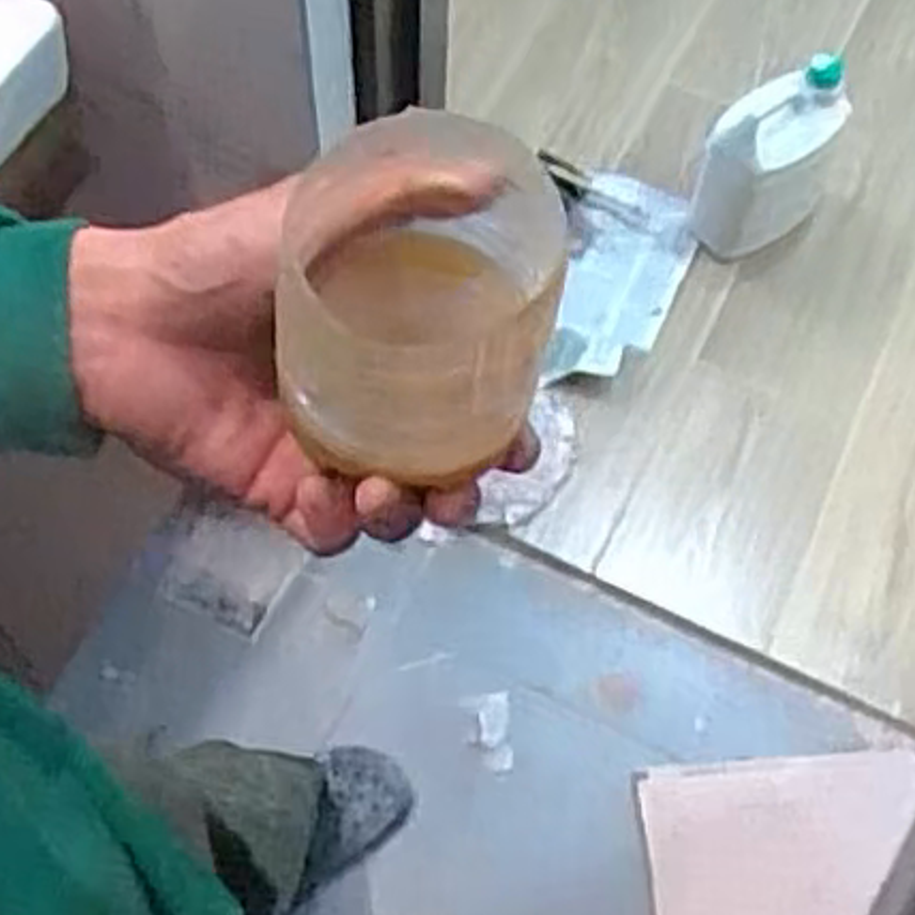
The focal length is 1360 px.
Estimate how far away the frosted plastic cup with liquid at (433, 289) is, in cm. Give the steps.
Edge pixels: (421, 109), (421, 489)
Real span ≈ 10.7 cm
Span in pixels = 489 - 109 = 380 px
Distance from the camera = focal length · real span / span in pixels = 1360 · 10.7 / 380 = 38.3 cm
